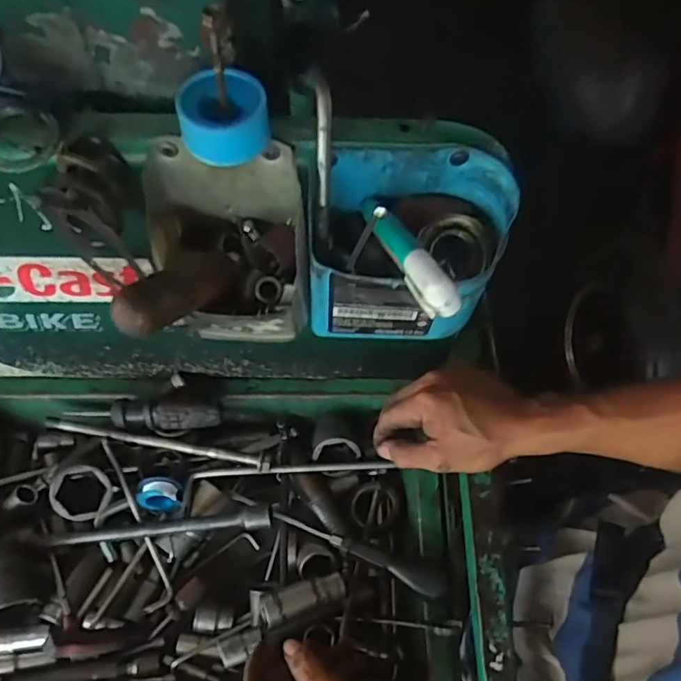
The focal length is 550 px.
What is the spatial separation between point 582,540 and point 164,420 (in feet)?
1.302

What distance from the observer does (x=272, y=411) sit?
592 millimetres

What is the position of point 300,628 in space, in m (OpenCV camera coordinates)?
(-0.037, 0.268, 0.471)

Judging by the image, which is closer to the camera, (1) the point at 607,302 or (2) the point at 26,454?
(2) the point at 26,454

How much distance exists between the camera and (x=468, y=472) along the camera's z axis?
44.9 cm

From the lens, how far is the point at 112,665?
1.521 feet

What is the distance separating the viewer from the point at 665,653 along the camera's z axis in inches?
12.09

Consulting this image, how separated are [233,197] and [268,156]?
0.135ft

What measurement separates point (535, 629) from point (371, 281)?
0.318 meters

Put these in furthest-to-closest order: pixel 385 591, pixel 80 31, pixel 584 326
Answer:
pixel 584 326 → pixel 385 591 → pixel 80 31

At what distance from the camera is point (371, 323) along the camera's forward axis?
1.190ft

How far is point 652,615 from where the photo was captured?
0.333 metres

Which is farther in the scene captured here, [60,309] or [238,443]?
[238,443]

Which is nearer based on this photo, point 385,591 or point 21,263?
point 21,263

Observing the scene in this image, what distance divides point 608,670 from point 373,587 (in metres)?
0.228

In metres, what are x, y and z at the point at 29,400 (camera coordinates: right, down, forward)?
(-0.327, 0.068, 0.573)

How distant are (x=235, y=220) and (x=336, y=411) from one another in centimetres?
27.9

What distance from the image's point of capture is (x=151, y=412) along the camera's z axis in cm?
53.4

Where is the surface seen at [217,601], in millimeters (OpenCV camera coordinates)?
(-121, 258, 503)

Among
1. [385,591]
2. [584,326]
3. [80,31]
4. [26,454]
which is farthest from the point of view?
[584,326]

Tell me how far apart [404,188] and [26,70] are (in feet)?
0.706

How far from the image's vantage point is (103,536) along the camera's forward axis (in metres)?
0.508

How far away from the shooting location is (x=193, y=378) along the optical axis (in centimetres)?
56.4
